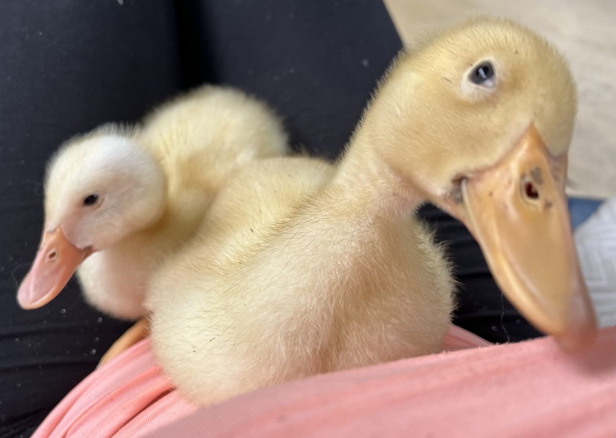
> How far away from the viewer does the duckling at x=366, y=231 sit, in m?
0.146m.
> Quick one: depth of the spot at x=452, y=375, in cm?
13.3cm.
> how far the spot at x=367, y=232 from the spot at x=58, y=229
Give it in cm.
11.0cm.
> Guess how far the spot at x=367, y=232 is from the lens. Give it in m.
0.146m.
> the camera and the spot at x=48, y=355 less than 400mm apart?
Yes.
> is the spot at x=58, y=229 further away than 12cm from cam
Yes.
